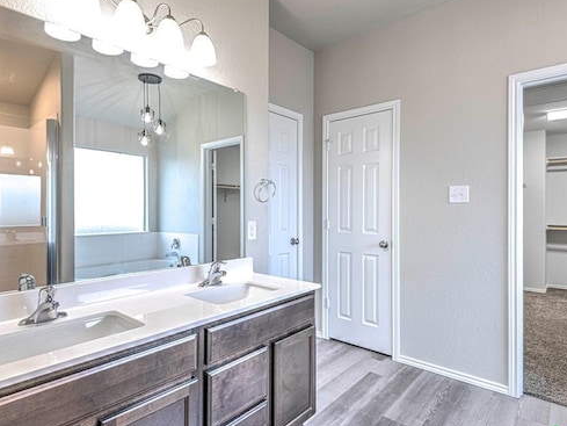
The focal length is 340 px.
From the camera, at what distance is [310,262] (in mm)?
3247

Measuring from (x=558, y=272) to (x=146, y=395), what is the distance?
6.36m

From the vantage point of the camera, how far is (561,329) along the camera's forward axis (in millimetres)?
3519

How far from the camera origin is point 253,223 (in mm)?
2235

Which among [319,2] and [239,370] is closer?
[239,370]

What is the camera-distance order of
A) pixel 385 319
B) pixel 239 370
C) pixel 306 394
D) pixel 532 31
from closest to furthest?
pixel 239 370 < pixel 306 394 < pixel 532 31 < pixel 385 319

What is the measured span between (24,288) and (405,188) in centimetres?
246

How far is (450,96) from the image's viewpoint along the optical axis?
8.21ft

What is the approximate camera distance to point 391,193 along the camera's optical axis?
279 centimetres

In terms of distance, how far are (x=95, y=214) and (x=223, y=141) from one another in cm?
86

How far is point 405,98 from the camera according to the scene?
2.71 meters

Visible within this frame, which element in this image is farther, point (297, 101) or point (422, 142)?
point (297, 101)

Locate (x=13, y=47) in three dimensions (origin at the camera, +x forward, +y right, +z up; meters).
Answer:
(1.27, -1.02, 0.63)

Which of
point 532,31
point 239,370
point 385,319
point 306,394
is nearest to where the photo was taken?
point 239,370

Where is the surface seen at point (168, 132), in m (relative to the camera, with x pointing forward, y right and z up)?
(1.81, -0.62, 0.43)

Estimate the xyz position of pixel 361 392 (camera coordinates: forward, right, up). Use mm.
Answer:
(2269, 511, -1188)

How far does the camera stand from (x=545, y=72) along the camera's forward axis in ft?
7.04

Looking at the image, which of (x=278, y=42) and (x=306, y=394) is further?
(x=278, y=42)

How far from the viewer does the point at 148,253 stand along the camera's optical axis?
1.72 metres

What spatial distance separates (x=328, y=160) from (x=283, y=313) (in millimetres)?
1835

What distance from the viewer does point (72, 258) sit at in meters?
1.42

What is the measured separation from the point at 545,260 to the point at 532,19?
14.1 feet

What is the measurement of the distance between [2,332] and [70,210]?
1.67 ft
